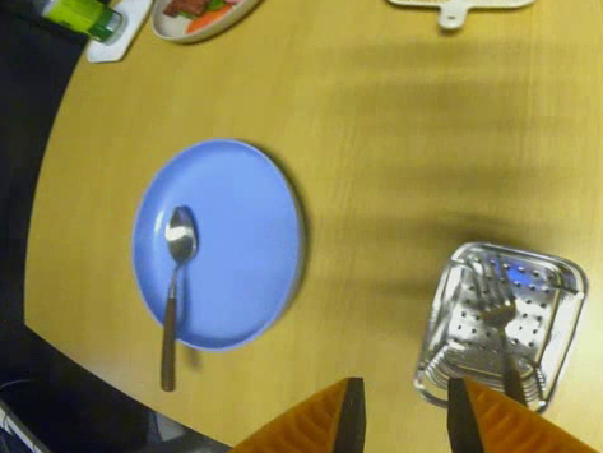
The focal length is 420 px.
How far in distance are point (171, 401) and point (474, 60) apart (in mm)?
506

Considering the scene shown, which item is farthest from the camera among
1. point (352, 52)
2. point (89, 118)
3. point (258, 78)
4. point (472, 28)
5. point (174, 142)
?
point (89, 118)

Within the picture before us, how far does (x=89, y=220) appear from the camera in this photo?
1.787 feet

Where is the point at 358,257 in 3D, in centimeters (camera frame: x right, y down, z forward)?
(4.5, 2.8, 33.1)

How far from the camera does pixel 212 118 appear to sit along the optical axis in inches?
17.44

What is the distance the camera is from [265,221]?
373 mm

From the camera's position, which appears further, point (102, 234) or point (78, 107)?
point (78, 107)

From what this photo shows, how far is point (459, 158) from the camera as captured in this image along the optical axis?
0.976ft

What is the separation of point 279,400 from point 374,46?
0.38 m

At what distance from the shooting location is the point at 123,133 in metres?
0.53

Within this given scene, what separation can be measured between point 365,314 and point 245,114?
256 millimetres

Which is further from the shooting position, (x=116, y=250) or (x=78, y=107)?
(x=78, y=107)

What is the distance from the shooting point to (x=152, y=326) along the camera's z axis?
0.45 meters

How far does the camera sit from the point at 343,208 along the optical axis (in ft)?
1.12

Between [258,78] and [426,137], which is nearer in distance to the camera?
[426,137]

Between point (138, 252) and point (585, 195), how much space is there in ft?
1.39

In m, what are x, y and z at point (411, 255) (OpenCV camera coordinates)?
(0.082, 0.026, 0.308)

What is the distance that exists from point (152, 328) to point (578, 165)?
46.3 cm

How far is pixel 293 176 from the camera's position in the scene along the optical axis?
0.37 m

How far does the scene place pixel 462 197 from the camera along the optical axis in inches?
11.53

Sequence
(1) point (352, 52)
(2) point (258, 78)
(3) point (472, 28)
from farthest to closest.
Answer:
(2) point (258, 78) > (1) point (352, 52) > (3) point (472, 28)

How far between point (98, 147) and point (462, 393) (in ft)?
1.96

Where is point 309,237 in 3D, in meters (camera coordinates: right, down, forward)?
(0.006, 0.011, 0.356)
